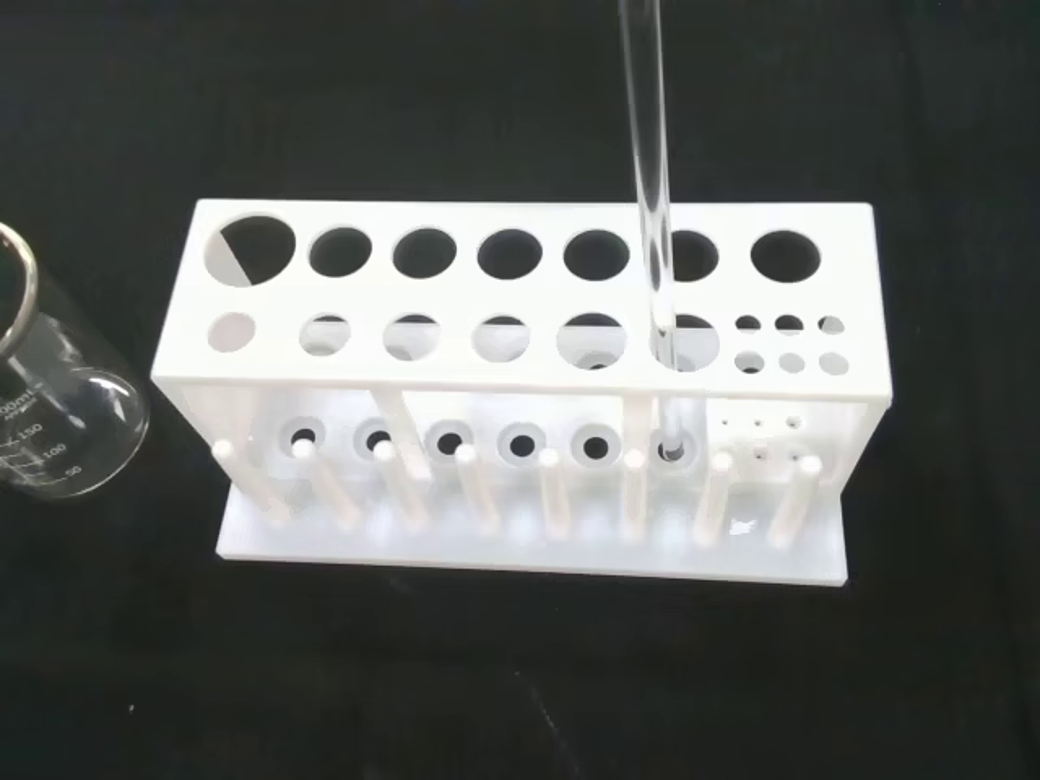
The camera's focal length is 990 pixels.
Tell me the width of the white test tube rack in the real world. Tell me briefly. Around 13.0 centimetres across.
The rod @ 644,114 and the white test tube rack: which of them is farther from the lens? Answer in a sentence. It would be the white test tube rack.
